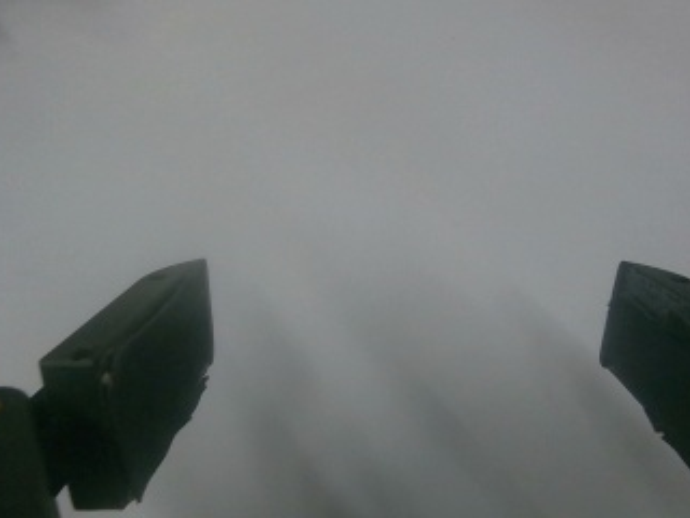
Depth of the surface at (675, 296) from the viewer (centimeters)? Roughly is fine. 7
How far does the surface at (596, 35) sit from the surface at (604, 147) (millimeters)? 98
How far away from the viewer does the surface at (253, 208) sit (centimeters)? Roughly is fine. 18
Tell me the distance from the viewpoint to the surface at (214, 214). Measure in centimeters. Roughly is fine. 18
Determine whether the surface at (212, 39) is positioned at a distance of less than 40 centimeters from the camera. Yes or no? yes
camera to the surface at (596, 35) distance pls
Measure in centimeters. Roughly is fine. 25
